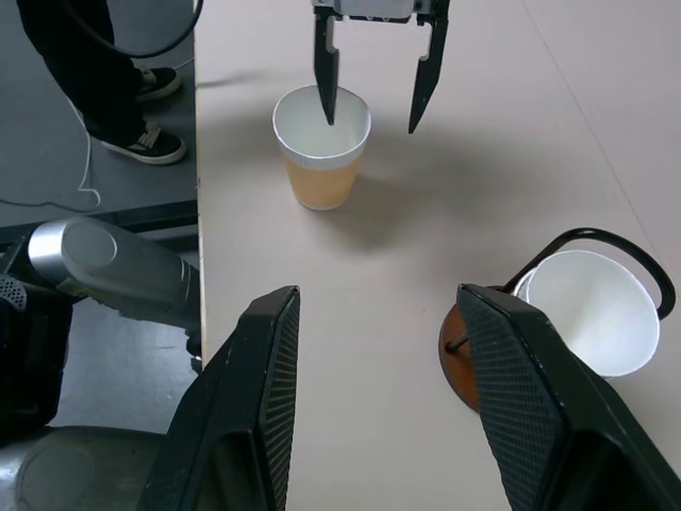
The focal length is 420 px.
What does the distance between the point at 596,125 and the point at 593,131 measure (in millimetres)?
11

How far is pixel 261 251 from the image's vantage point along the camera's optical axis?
36.2 cm

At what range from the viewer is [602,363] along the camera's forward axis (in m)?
0.24

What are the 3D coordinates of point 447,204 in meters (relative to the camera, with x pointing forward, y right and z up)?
(0.392, 0.106, 0.045)

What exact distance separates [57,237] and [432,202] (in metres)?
0.39

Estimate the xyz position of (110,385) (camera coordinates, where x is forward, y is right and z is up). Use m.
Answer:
(1.118, -0.597, -0.357)

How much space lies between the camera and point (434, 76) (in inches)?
11.05

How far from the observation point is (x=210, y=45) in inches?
17.92

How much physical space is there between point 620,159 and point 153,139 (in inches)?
48.57

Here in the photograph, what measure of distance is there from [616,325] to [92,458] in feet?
1.51

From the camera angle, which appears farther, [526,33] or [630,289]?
[526,33]

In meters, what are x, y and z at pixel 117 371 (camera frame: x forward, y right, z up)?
(1.135, -0.586, -0.321)

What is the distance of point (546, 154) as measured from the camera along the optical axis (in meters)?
0.43

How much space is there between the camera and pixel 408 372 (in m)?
0.33

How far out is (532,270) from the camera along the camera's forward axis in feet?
0.81

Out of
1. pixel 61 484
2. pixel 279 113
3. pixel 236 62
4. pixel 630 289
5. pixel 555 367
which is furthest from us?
pixel 236 62

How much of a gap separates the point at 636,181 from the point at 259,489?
1.611 feet

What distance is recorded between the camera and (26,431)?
0.39 metres

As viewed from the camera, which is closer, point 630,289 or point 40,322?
point 630,289

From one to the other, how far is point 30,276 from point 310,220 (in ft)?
0.98

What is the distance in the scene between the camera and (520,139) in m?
0.43

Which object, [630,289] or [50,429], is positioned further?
[50,429]

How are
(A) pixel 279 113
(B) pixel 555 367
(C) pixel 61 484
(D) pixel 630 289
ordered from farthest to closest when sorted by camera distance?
(C) pixel 61 484 → (A) pixel 279 113 → (D) pixel 630 289 → (B) pixel 555 367
